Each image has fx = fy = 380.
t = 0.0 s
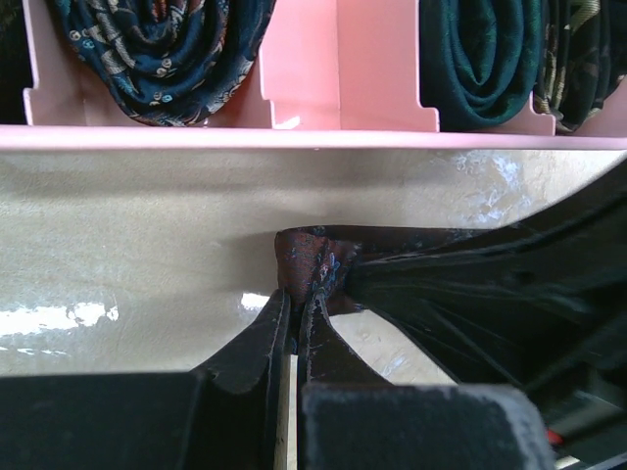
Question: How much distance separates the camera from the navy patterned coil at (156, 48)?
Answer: Around 0.114m.

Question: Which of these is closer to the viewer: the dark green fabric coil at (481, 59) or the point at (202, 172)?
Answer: The dark green fabric coil at (481, 59).

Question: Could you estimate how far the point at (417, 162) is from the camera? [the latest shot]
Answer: Around 0.224m.

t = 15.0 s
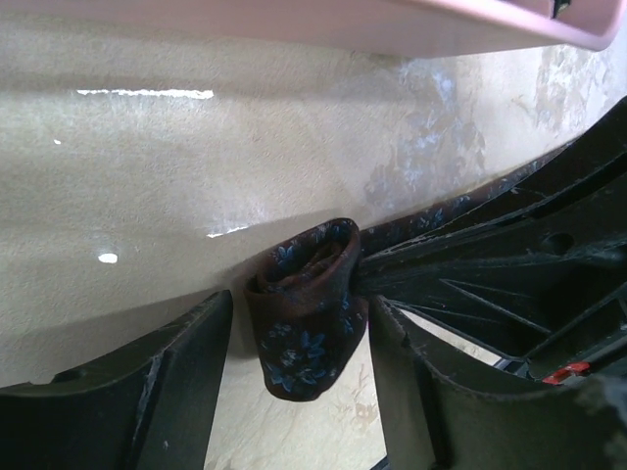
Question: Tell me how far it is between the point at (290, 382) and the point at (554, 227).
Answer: Around 0.106m.

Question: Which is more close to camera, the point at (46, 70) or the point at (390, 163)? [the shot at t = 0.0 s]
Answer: The point at (46, 70).

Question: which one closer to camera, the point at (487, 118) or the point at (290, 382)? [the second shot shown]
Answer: The point at (290, 382).

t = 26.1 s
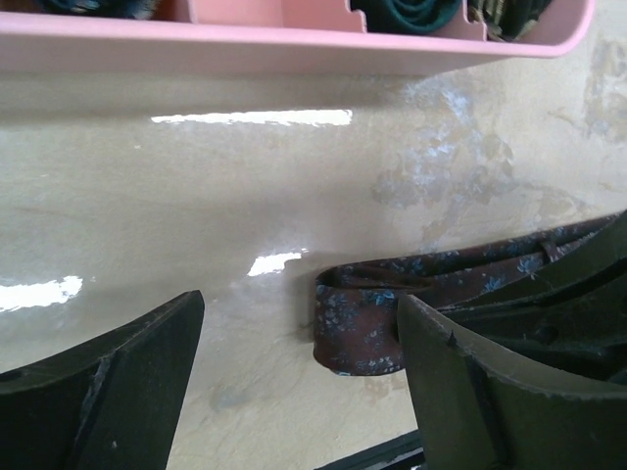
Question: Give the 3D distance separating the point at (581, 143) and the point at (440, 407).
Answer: Around 0.319m.

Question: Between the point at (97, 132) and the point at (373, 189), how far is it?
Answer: Around 0.152m.

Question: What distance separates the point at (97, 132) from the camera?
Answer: Around 0.173m.

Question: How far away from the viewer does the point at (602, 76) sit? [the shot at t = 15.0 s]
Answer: Around 0.421m.

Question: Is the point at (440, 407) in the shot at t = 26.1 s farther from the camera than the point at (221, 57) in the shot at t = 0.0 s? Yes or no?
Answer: No.

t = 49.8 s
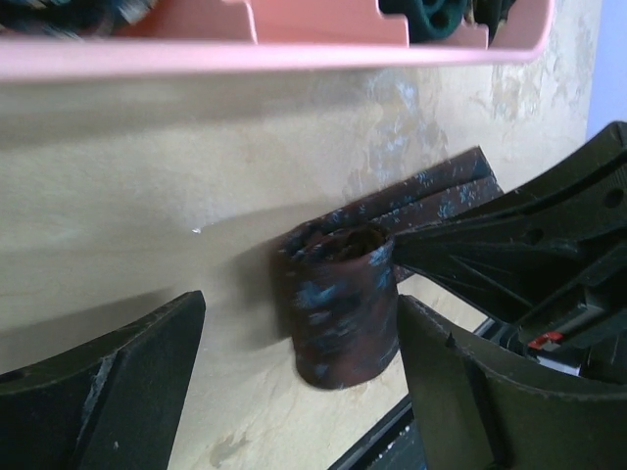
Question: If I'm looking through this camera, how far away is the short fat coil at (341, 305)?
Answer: Around 0.170m.

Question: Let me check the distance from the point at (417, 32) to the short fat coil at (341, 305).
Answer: Around 0.111m.

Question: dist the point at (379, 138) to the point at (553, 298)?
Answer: Around 0.132m.

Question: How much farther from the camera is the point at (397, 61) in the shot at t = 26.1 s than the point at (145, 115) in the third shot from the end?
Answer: 0.053m.

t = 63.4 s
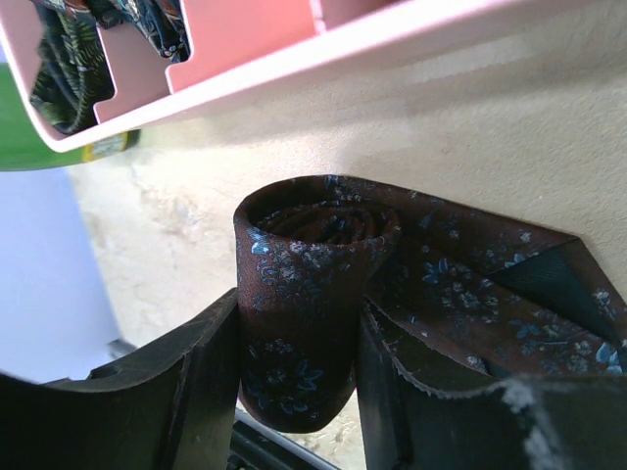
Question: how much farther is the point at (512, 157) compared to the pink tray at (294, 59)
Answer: Around 0.056m.

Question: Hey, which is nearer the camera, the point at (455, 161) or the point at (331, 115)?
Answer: The point at (455, 161).

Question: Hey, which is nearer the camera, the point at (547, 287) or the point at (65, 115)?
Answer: The point at (547, 287).

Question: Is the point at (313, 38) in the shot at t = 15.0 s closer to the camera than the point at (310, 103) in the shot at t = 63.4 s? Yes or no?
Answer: Yes.

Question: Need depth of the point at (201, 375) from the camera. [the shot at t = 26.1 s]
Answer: Around 0.212m.

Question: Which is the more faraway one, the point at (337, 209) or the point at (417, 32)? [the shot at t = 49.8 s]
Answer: The point at (337, 209).

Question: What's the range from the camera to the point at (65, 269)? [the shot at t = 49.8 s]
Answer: Around 0.130m.

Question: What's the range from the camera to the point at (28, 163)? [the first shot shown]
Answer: Around 0.153m.

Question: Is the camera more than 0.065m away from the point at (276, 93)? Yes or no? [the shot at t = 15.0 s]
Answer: Yes.

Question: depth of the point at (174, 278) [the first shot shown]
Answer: Around 0.179m.

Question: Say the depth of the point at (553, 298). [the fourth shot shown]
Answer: Around 0.176m.

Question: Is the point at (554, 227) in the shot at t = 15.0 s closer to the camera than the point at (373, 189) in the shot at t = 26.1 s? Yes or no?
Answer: Yes.

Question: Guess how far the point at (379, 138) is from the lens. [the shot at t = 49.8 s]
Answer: Around 0.241m.

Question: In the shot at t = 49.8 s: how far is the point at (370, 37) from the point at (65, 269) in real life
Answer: Around 0.130m.

